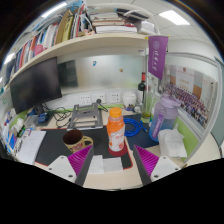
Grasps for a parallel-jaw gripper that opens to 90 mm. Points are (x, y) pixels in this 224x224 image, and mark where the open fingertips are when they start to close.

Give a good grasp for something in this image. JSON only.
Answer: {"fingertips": [[105, 121], [125, 117]]}

